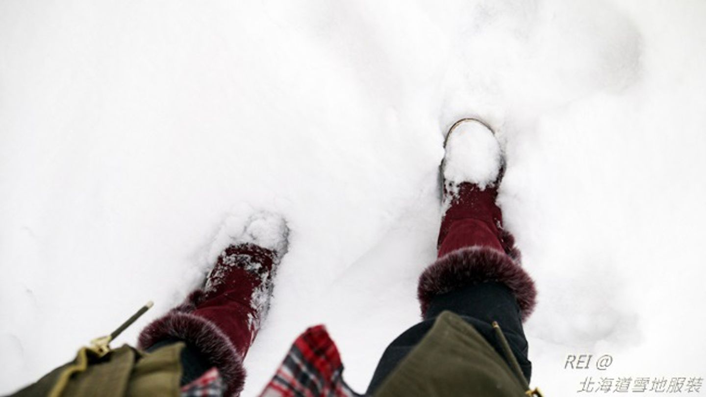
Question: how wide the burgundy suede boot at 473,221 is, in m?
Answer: 0.093 m

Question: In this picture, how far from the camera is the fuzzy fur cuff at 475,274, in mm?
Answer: 735 mm

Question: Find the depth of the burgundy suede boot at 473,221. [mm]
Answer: 904 mm

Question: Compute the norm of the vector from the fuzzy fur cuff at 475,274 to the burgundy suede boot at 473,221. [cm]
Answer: 18.2 cm

